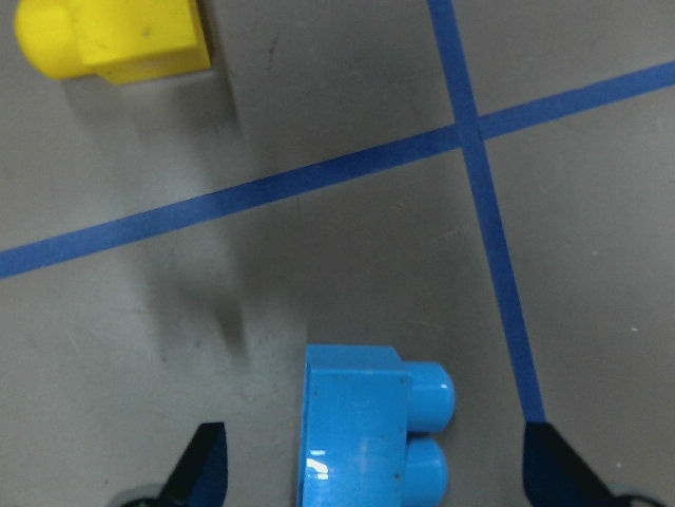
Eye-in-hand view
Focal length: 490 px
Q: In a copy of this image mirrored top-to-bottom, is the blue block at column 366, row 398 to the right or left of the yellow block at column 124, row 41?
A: right
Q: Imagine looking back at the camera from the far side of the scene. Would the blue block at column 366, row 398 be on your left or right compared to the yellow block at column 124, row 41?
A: left
